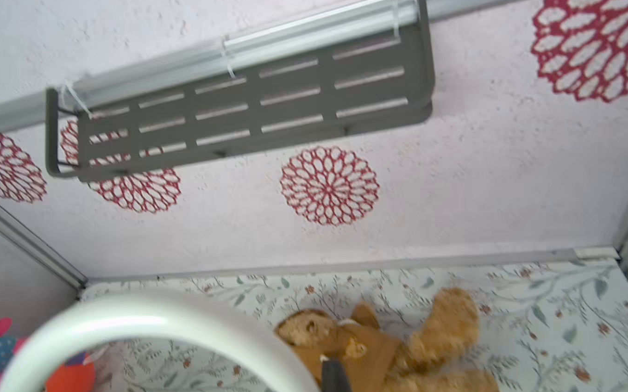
### Where along the depth axis is the spot at (337,34), counting from the camera?
The spot at (337,34) sits about 33.9 cm away.

### Camera-to-spot at (108,67) range?
Its depth is about 43.1 cm.

### How far back from the lens is the spot at (345,273)?
60.4 cm, roughly.

### The spot at (319,210) is less than 120 cm from camera, true? Answer yes or no.
yes

